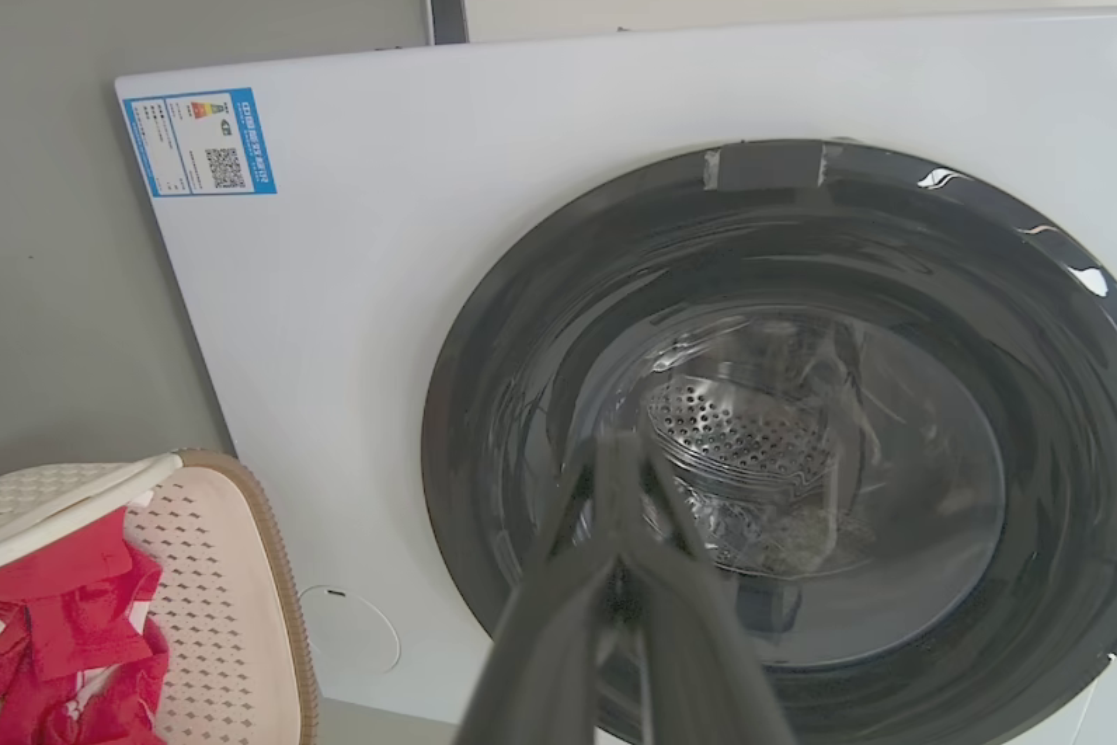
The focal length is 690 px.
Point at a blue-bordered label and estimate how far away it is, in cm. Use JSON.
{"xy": [199, 138], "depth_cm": 45.3}
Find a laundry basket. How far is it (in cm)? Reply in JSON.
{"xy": [230, 545], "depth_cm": 46.4}
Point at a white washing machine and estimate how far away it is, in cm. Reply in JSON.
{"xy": [998, 275], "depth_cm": 39.2}
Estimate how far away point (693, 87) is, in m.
0.399
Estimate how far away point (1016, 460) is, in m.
0.436
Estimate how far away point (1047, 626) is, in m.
0.461
